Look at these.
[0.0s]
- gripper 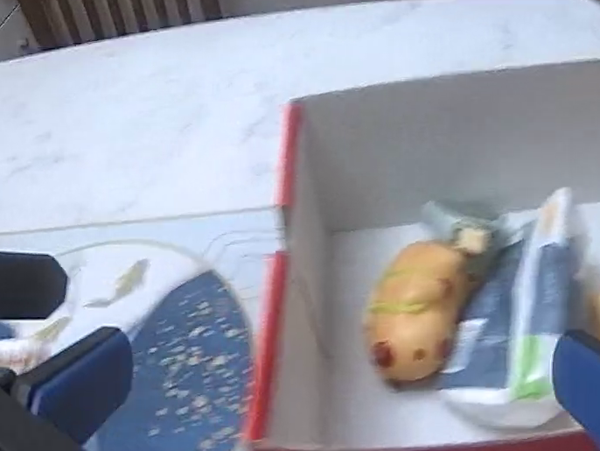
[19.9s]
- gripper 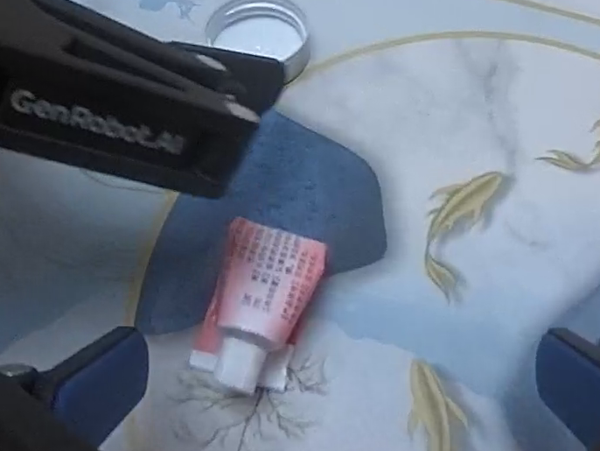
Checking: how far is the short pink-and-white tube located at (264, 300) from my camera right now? Around 17.1 centimeters
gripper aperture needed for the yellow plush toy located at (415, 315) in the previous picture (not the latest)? Around 4.8 centimeters
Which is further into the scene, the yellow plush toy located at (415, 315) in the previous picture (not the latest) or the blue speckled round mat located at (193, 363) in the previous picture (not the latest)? The blue speckled round mat
